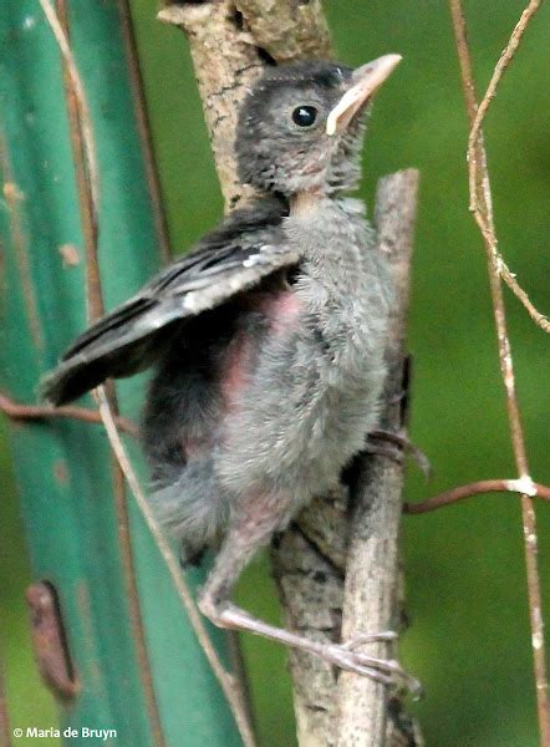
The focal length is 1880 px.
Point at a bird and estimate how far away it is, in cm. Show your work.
Location: (261, 339)
Endpoints: (212, 618), (311, 60)
Span in pixels = sqrt((311 - 212)^2 + (618 - 60)^2) = 567 px
True span: about 11.0 cm
Distance from the camera = focal length * true span / span in pixels = 1880 * 11.0 / 567 = 36.5 cm
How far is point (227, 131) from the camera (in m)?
0.386
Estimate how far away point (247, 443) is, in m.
0.362
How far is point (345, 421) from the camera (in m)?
0.362
